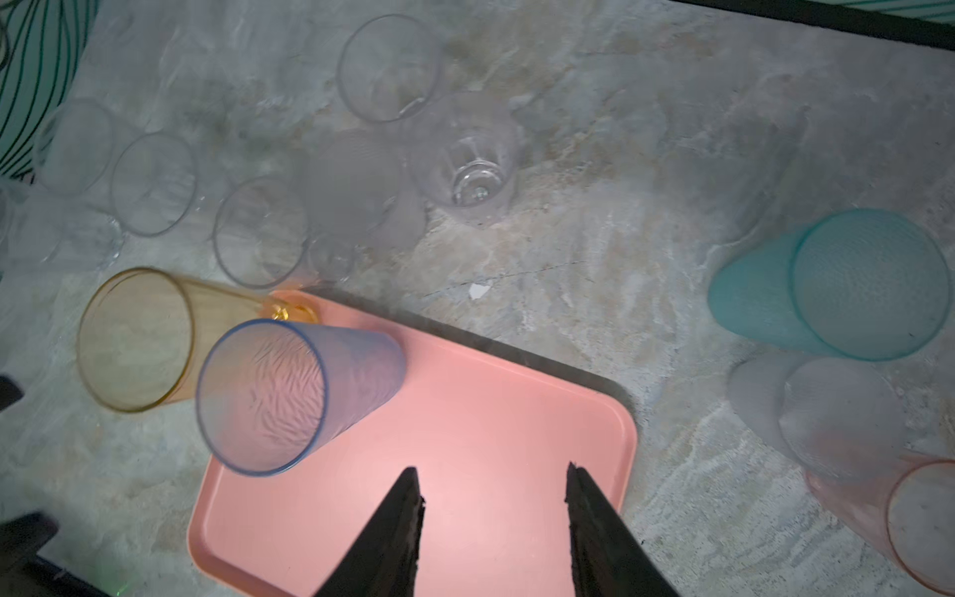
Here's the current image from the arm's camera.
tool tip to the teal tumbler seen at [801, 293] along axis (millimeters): 110
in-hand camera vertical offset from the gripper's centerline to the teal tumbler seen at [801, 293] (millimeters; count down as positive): -3
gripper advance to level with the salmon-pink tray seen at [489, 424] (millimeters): 167
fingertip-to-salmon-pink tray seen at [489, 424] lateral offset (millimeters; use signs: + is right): 2
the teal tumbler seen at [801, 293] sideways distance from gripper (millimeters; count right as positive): 179
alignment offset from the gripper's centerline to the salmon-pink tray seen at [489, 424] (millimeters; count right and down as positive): (2, 151)
